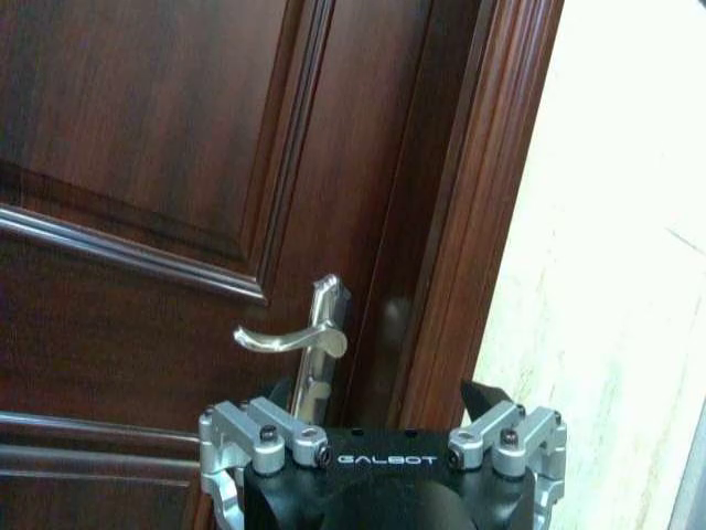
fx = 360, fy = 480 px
Find the real distance, not the image one, between the silver lever handle seen at (293, 337) and the point at (343, 21). I need it in centimetres.
25.2
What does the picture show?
A tilted view of a closed reddish-brown wooden door with a shiny metal handle, a pale wall to the right, and a black and silver gripper at the bottom.
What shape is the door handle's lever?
It is a slender, gently curved bar.
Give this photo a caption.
A robot gripper approaches the handle of a dark wooden door.
